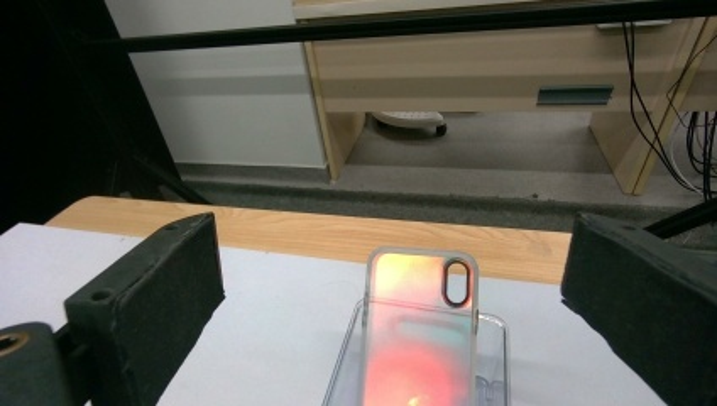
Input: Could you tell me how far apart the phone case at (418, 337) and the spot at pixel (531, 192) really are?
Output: 139.6 cm
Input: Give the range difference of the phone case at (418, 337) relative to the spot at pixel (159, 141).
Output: -120.2 cm
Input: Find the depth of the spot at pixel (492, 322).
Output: 23.4 cm
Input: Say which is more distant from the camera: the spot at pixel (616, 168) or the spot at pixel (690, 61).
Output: The spot at pixel (616, 168)
